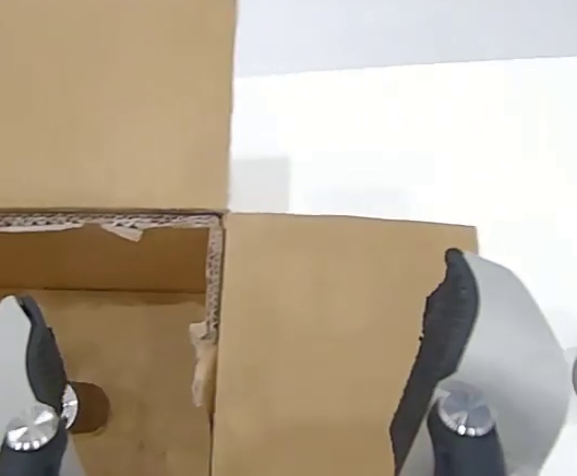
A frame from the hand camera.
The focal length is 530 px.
please estimate depth for the spot at <528, 206>
(Unit: centimetres)
40.9 centimetres
Is it the spot at <441, 383> or the spot at <575, 119> that's closer to the camera?
The spot at <441, 383>
In this picture, how far from the camera is the spot at <139, 134>, in centimetres?
26.1 centimetres
Of the spot at <393, 156> and the spot at <291, 368>, which one is farther from the camera?
The spot at <393, 156>
